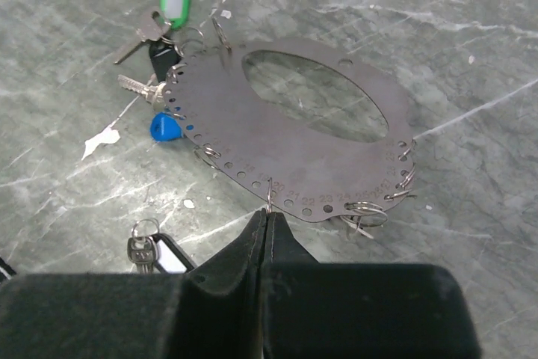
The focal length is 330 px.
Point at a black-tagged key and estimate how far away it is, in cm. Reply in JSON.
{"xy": [164, 55], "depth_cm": 23.9}
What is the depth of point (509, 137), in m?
0.224
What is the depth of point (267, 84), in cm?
23.5
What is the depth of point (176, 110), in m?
0.227
